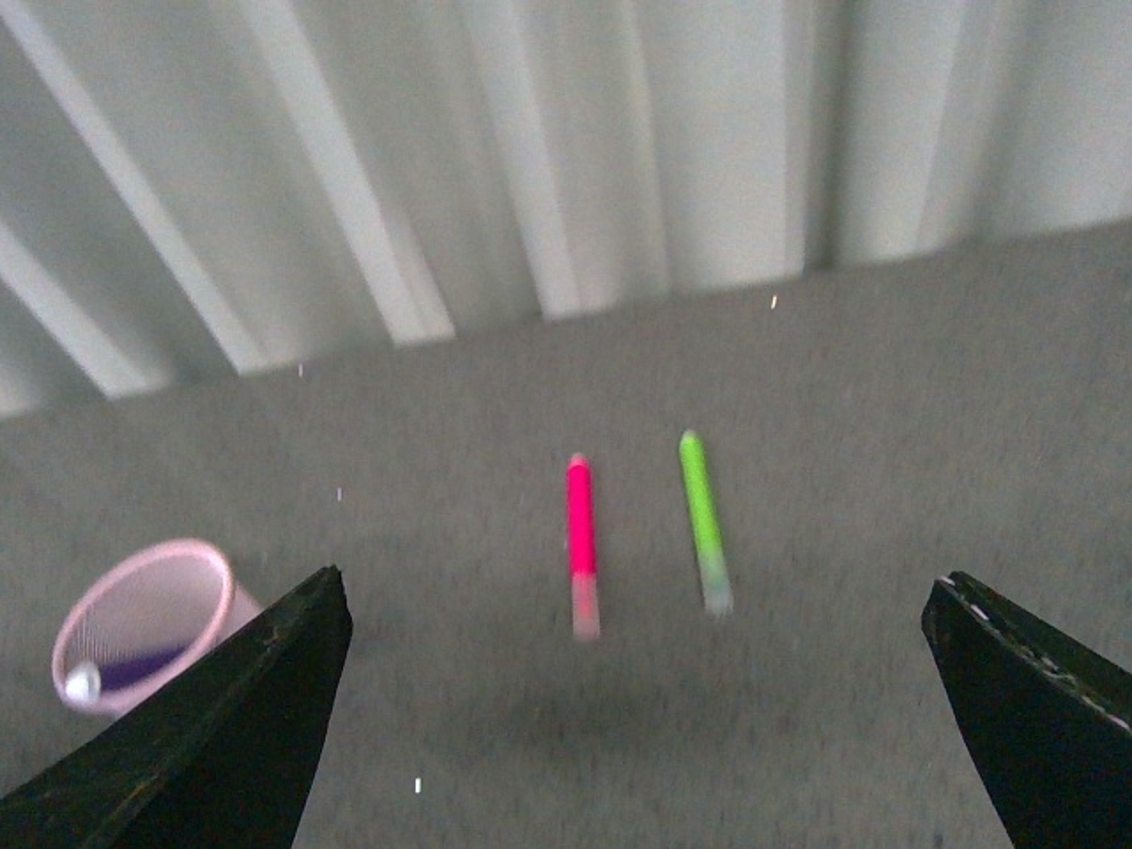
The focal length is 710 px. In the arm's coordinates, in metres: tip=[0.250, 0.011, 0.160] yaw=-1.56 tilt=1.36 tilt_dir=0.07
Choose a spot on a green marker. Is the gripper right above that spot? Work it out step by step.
Green marker: pixel (697, 485)
Spot straight below the gripper: below the picture
Gap right in the picture ≈ 0.020 m
Gap up in the picture ≈ 0.254 m
Picture right, in the arm's axes = (cos(yaw), sin(yaw)) = (cos(-1.56), sin(-1.56)) = (0.011, -1.000)
Picture up, in the arm's axes = (-sin(yaw), cos(yaw)) = (1.000, 0.011)
Move = gap right * picture right + gap up * picture up = 0.020 * (0.011, -1.000) + 0.254 * (1.000, 0.011) = (0.254, -0.017) m
Target = tip + move = (0.250, 0.011) + (0.254, -0.017) = (0.504, -0.006) m
Distance to move = sqrt(0.254^2 + (-0.017)^2) = 0.255 m
Lined up (within 0.02 m)? 0.255 >= 0.02, so no
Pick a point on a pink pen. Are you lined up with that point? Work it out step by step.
Pink pen: pixel (579, 485)
Spot straight below the gripper: below the picture
Gap right in the picture ≈ -0.058 m
Gap up in the picture ≈ 0.269 m
Picture right, in the arm's axes = (cos(yaw), sin(yaw)) = (cos(-1.56), sin(-1.56)) = (0.011, -1.000)
Picture up, in the arm's axes = (-sin(yaw), cos(yaw)) = (1.000, 0.011)
Move = gap right * picture right + gap up * picture up = -0.058 * (0.011, -1.000) + 0.269 * (1.000, 0.011) = (0.268, 0.061) m
Target = tip + move = (0.250, 0.011) + (0.268, 0.061) = (0.518, 0.072) m
Distance to move = sqrt(0.268^2 + 0.061^2) = 0.275 m
Lined up (within 0.02 m)? 0.275 >= 0.02, so no
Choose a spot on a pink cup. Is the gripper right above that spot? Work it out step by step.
Pink cup: pixel (170, 602)
Spot straight below the gripper: below the picture
Gap right in the picture ≈ -0.267 m
Gap up in the picture ≈ 0.154 m
Picture right, in the arm's axes = (cos(yaw), sin(yaw)) = (cos(-1.56), sin(-1.56)) = (0.011, -1.000)
Picture up, in the arm's axes = (-sin(yaw), cos(yaw)) = (1.000, 0.011)
Move = gap right * picture right + gap up * picture up = -0.267 * (0.011, -1.000) + 0.154 * (1.000, 0.011) = (0.151, 0.269) m
Target = tip + move = (0.250, 0.011) + (0.151, 0.269) = (0.401, 0.280) m
Distance to move = sqrt(0.151^2 + 0.269^2) = 0.308 m
Lined up (within 0.02 m)? 0.308 >= 0.02, so no
